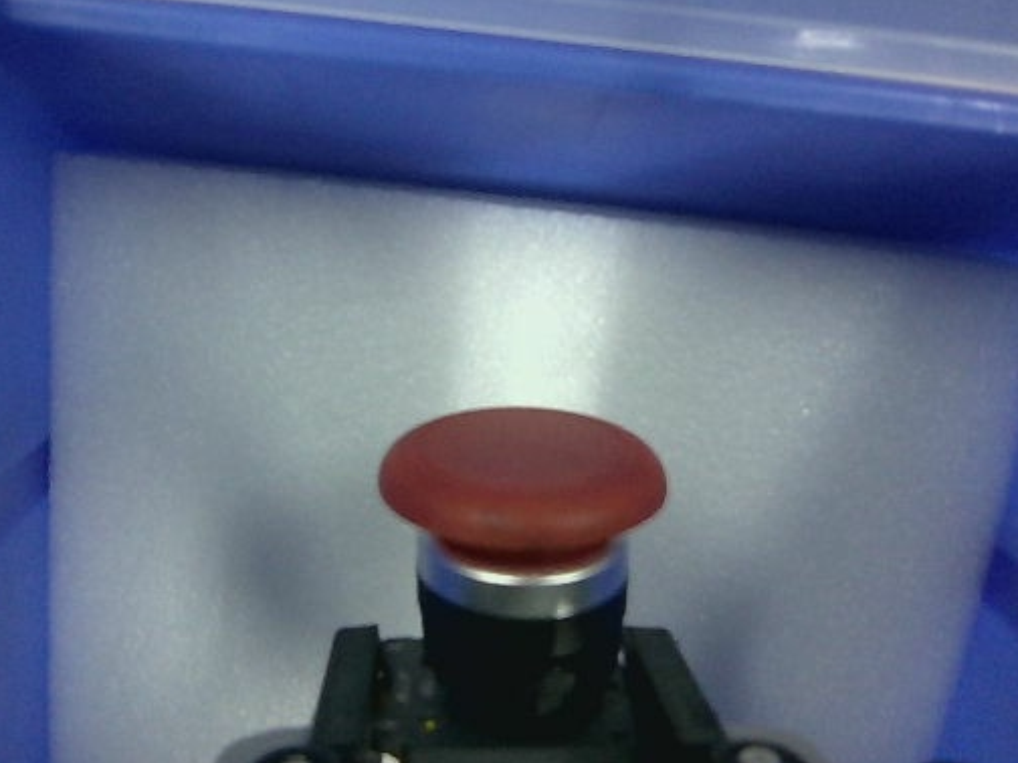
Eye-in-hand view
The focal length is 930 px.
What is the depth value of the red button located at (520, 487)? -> roughly 129 millimetres
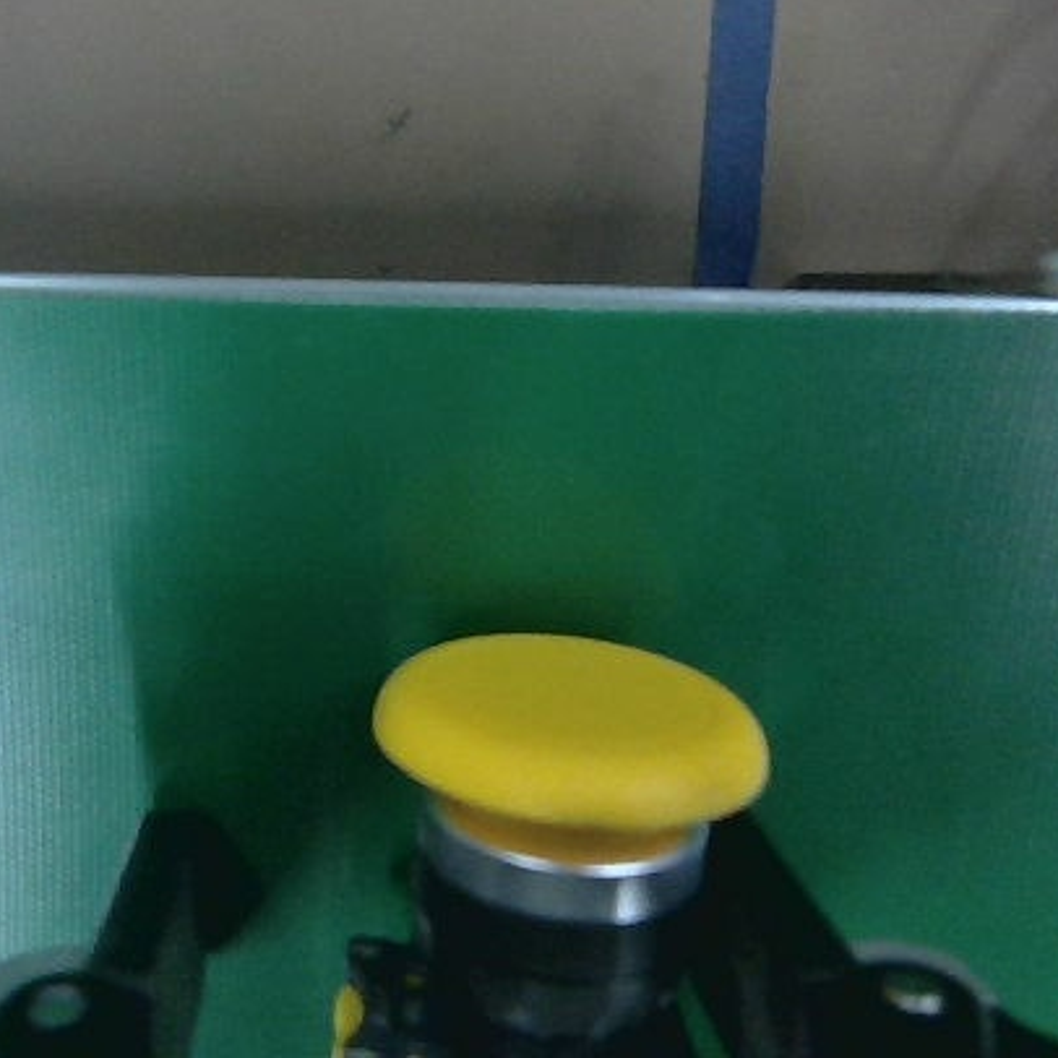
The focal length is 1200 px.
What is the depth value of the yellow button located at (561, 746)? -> roughly 112 millimetres
